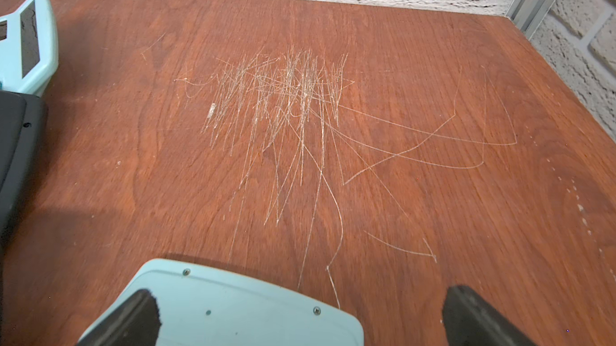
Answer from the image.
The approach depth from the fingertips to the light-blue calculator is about 16.7 centimeters.
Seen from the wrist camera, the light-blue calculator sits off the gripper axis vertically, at 3.6 centimeters up.
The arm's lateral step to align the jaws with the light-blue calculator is 23.4 centimeters left.
